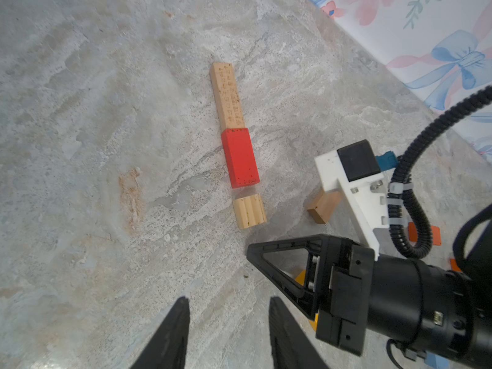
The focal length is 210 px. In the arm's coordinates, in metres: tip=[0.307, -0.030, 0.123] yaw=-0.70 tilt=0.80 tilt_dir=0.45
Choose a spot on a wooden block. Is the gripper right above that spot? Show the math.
Wooden block: pixel (249, 212)
Going straight down, the gripper lands at: (185, 273)
Offset right in the picture ~ 0.060 m
Offset up in the picture ~ 0.054 m
Picture right, in the arm's axes = (cos(yaw), sin(yaw)) = (cos(-0.70), sin(-0.70)) = (0.765, -0.644)
Picture up, in the arm's axes = (-sin(yaw), cos(yaw)) = (0.644, 0.765)
Move = offset right * picture right + offset up * picture up = 0.060 * (0.765, -0.644) + 0.054 * (0.644, 0.765) = (0.081, 0.003) m
Goal = tip + move = (0.307, -0.030) + (0.081, 0.003) = (0.388, -0.027) m
Length of the move = sqrt(0.081**2 + 0.003**2) = 0.081 m
Lined up (within 0.02 m)? 0.081 >= 0.02, so no
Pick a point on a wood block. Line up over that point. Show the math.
Wood block: pixel (323, 204)
Going straight down, the gripper lands at: (185, 273)
Offset right in the picture ~ 0.165 m
Offset up in the picture ~ 0.068 m
Picture right, in the arm's axes = (cos(yaw), sin(yaw)) = (cos(-0.70), sin(-0.70)) = (0.765, -0.644)
Picture up, in the arm's axes = (-sin(yaw), cos(yaw)) = (0.644, 0.765)
Move = offset right * picture right + offset up * picture up = 0.165 * (0.765, -0.644) + 0.068 * (0.644, 0.765) = (0.170, -0.054) m
Goal = tip + move = (0.307, -0.030) + (0.170, -0.054) = (0.477, -0.084) m
Length of the move = sqrt(0.170**2 + (-0.054)**2) = 0.178 m
Already lined up (within 0.02 m)? 0.178 >= 0.02, so no
